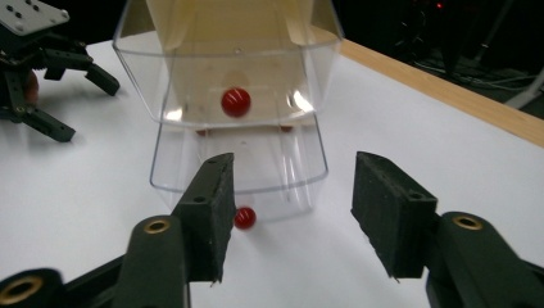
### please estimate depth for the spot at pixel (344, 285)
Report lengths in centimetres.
Maybe 19.5 centimetres.

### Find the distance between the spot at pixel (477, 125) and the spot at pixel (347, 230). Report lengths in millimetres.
About 229 millimetres apart.

